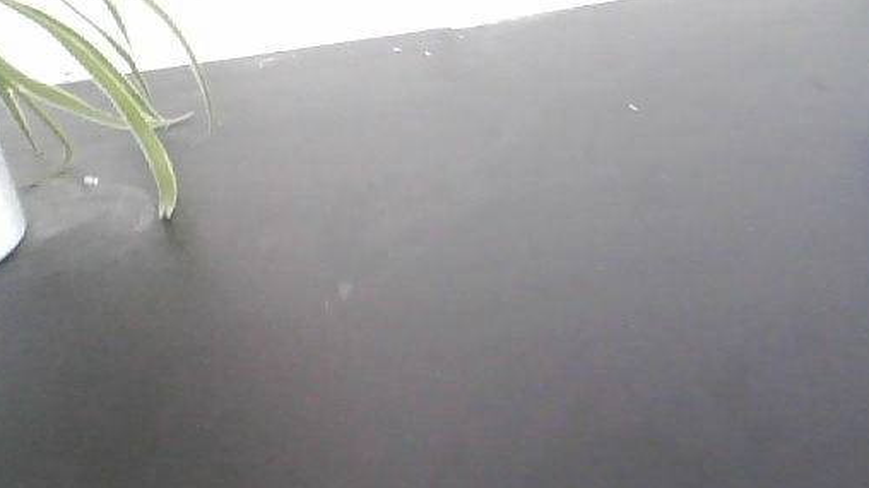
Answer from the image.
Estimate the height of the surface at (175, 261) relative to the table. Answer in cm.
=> approx. 0.0 cm
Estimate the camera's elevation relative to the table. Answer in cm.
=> approx. 22.4 cm
